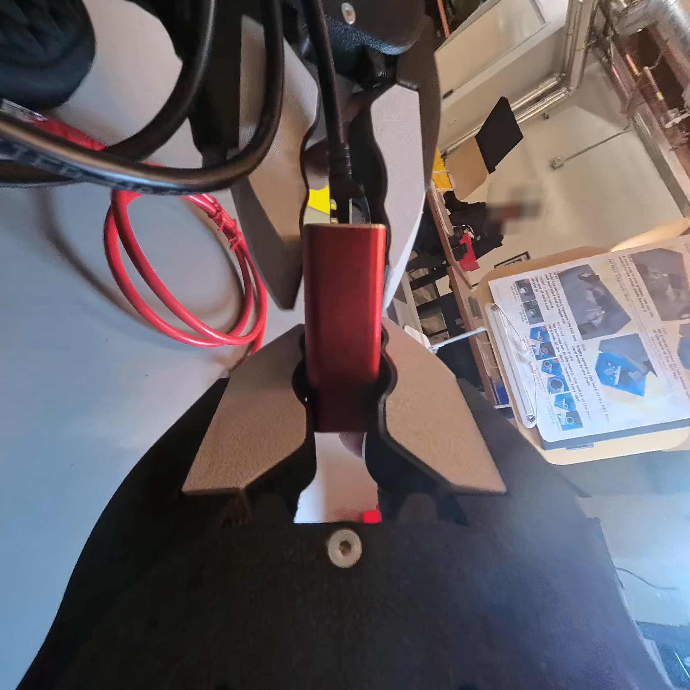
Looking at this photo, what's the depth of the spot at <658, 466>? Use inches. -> 91.8 inches
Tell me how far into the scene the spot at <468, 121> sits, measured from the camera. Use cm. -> 456.8 centimeters
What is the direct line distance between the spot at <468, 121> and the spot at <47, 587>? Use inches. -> 240.3 inches
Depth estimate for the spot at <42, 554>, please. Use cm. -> 11.3 centimeters
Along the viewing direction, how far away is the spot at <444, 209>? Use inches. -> 87.5 inches
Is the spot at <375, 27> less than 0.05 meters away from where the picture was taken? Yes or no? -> no
